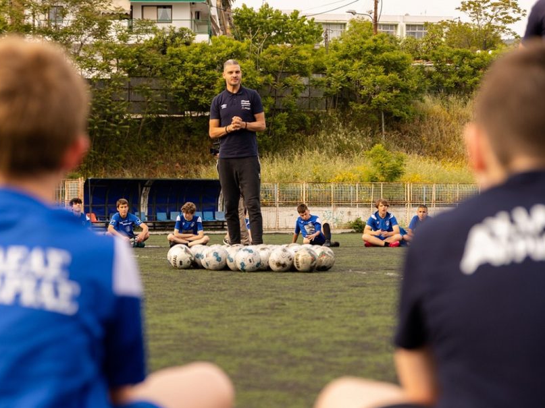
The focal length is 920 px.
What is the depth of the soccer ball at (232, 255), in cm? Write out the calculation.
Edge pixels: (237, 244), (230, 270)
Actual size ≈ 30.6 cm
Size in the image = √((237 − 230)² + (270 − 244)²) = 27 px
Depth = focal length × actual size ÷ size in the image = 920 × 30.6 ÷ 27 = 1042.7 cm
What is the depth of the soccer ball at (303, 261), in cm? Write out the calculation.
Edge pixels: (304, 247), (304, 272)
Actual size ≈ 28.6 cm
Size in the image = 272 − 247 = 25 px
Depth = focal length × actual size ÷ size in the image = 920 × 28.6 ÷ 25 = 1052.5 cm
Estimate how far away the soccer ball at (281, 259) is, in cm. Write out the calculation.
Edge pixels: (267, 259), (293, 259)
Actual size ≈ 28.6 cm
Size in the image = 293 − 267 = 26 px
Depth = focal length × actual size ÷ size in the image = 920 × 28.6 ÷ 26 = 1012.0 cm
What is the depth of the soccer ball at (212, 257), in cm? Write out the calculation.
Edge pixels: (200, 260), (226, 260)
Actual size ≈ 30.8 cm
Size in the image = 226 − 200 = 26 px
Depth = focal length × actual size ÷ size in the image = 920 × 30.8 ÷ 26 = 1089.8 cm
